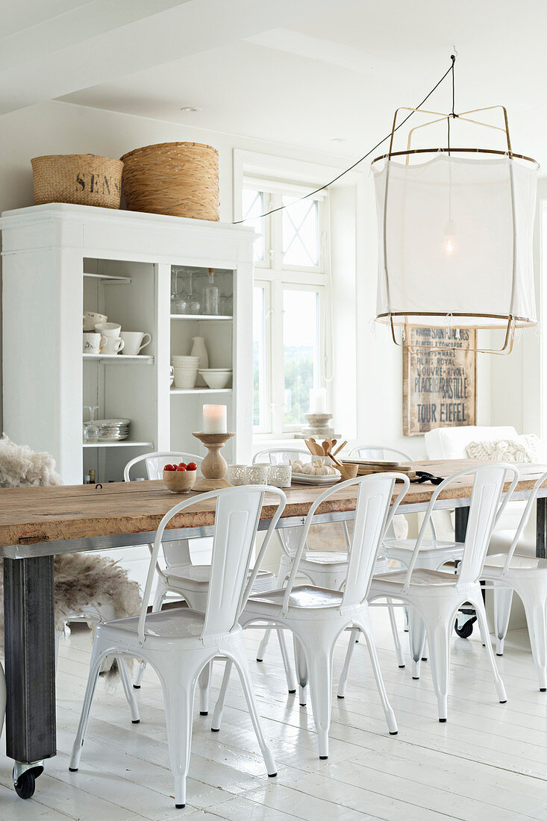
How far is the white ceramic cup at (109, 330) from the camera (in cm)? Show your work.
Edges: (94, 328), (120, 331)
Real span ≈ 13.0 cm
Apparent span = √((120 − 94)² + (331 − 328)²) = 26 px
Focal length ≈ 930 px
Distance = focal length × real span / apparent span = 930 × 13.0 / 26 = 465.0 cm
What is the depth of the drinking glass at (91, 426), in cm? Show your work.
Edges: (90, 406), (90, 442)
Real span ≈ 17.3 cm
Apparent span = 442 − 406 = 36 px
Distance = focal length × real span / apparent span = 930 × 17.3 / 36 = 446.9 cm
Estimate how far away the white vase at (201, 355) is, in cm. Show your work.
Edges: (194, 336), (202, 370)
Real span ≈ 18.3 cm
Apparent span = √((202 − 194)² + (370 − 336)²) = 35 px
Distance = focal length × real span / apparent span = 930 × 18.3 / 35 = 486.3 cm
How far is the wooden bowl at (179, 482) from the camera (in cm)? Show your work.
Edges: (162, 479), (196, 479)
Real span ≈ 11.3 cm
Apparent span = 196 − 162 = 34 px
Distance = focal length × real span / apparent span = 930 × 11.3 / 34 = 309.1 cm
